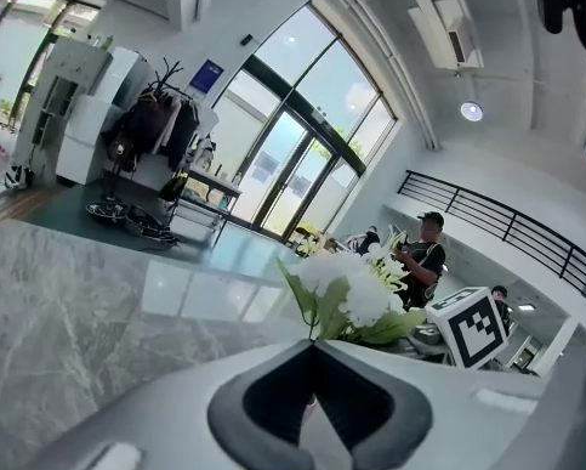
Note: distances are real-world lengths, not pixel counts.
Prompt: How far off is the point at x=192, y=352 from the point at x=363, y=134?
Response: 16.1 ft

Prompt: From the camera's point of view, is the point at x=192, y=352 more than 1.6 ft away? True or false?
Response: false

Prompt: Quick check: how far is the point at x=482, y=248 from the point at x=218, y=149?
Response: 17.7 ft

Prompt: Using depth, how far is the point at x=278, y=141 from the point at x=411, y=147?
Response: 12.5 ft

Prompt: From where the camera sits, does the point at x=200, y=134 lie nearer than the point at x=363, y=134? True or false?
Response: true

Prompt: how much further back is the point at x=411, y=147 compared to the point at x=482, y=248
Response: 5.5 ft

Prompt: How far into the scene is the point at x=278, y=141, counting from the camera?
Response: 10.8 ft

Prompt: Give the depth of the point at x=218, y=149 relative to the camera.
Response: 9.5 ft

